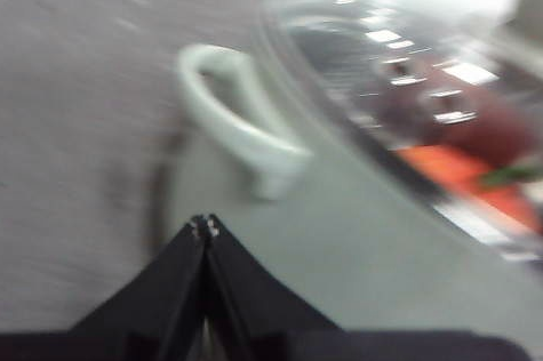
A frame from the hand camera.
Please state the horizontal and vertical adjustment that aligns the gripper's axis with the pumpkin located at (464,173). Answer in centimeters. Right by 13.3 centimetres and down by 4.5 centimetres.
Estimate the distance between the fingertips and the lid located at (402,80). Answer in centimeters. 22.7 centimetres.
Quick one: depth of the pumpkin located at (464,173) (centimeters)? 26.9 centimetres.
